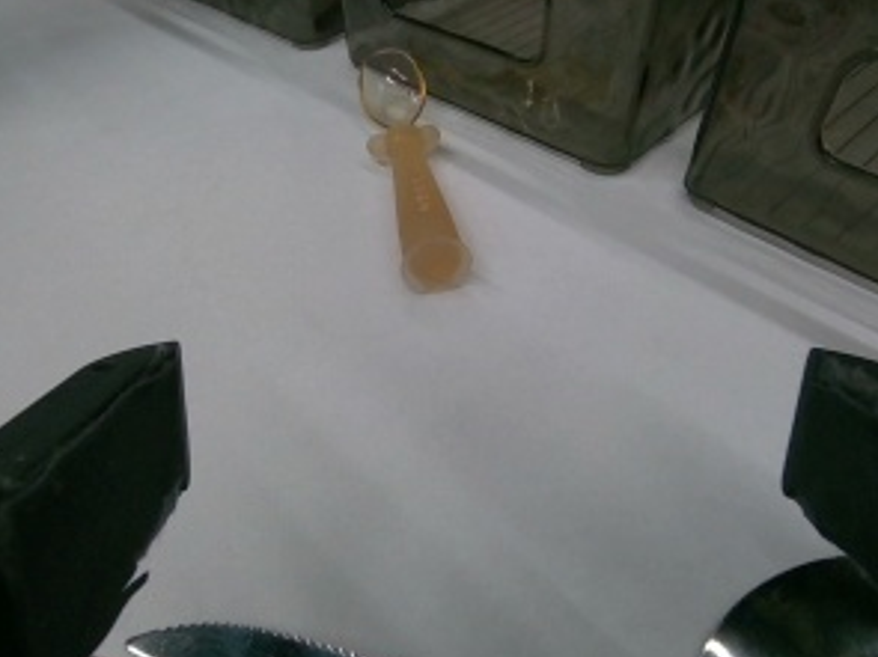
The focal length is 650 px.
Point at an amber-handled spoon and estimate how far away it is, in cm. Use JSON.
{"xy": [391, 87], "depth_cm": 28.2}
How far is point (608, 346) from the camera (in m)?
0.177
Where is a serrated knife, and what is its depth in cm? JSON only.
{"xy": [221, 640], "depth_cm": 12.7}
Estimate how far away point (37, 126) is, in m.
0.288
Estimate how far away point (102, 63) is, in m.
0.329
